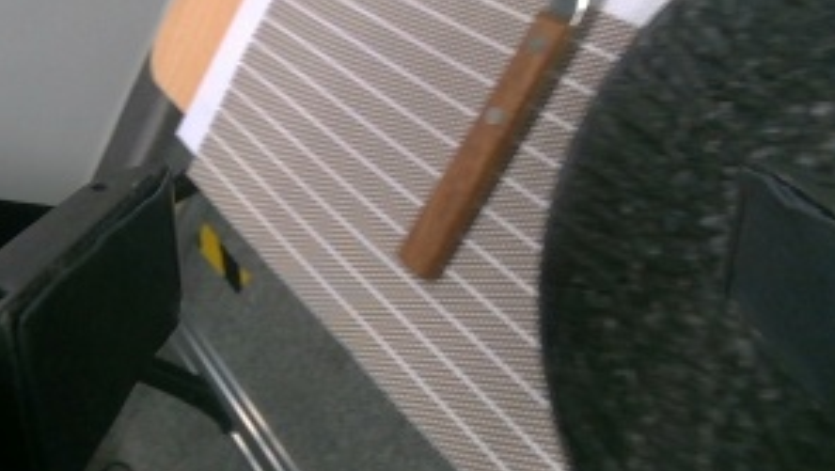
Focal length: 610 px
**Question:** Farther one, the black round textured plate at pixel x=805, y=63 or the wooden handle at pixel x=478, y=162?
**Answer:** the wooden handle

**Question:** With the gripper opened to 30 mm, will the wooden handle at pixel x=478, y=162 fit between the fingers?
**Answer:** yes

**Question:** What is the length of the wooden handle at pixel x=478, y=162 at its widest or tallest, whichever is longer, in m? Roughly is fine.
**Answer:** 0.10 m

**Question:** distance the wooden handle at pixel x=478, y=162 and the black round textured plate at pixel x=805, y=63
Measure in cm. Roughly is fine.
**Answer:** 9 cm

